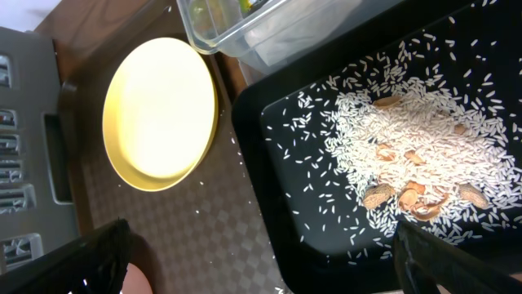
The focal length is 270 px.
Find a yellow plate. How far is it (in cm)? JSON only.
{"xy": [160, 109], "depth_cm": 33.1}
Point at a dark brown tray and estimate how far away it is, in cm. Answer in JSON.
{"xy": [204, 250], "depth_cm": 29.6}
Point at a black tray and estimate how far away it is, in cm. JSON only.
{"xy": [318, 272], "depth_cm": 23.7}
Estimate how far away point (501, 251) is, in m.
0.181
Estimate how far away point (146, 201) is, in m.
0.340
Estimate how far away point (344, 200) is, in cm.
23.1
